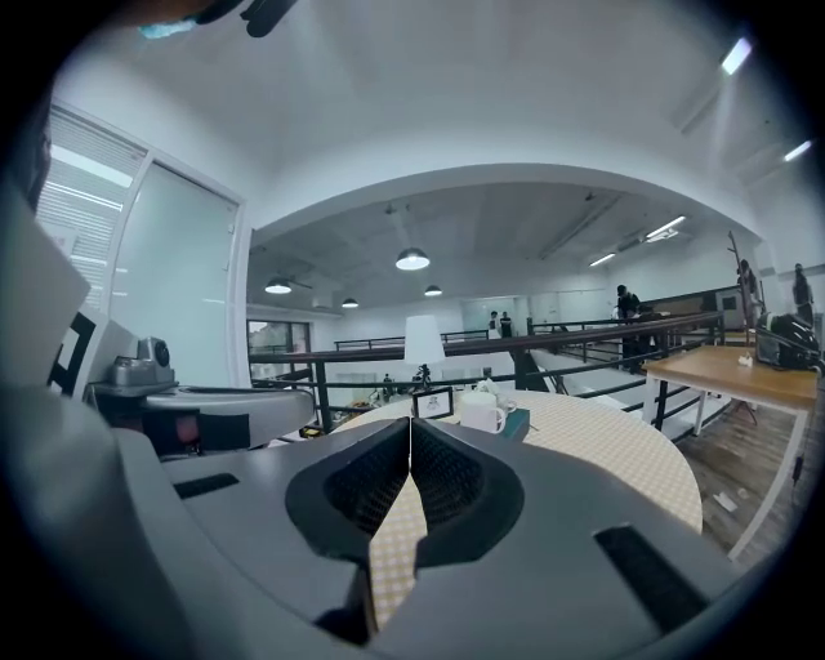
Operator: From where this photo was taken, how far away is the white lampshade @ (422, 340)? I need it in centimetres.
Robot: It's about 67.5 cm away.
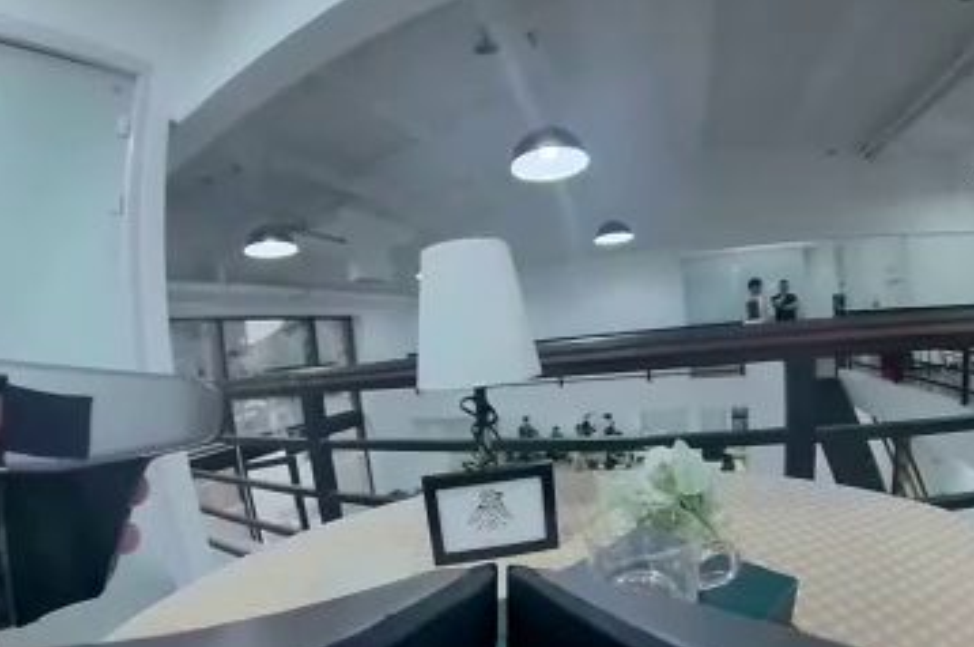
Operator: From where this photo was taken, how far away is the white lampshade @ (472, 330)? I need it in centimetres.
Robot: It's about 45.8 cm away.
